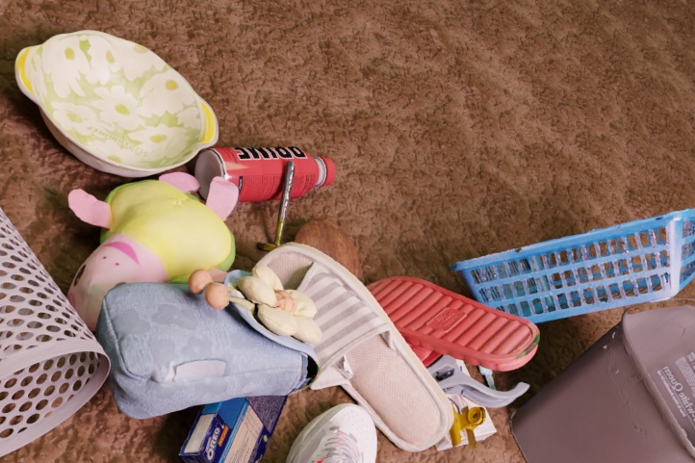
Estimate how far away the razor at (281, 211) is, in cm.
100.8
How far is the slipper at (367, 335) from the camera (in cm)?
93.3
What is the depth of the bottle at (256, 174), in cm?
103.7
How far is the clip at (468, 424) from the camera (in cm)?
98.1
